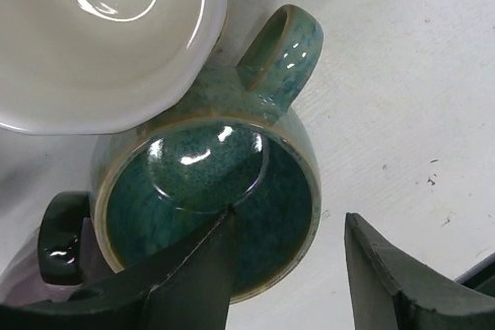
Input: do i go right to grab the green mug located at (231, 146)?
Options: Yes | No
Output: No
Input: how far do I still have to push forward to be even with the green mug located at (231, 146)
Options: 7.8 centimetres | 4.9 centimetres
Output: 7.8 centimetres
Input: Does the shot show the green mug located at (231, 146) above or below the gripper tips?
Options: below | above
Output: above
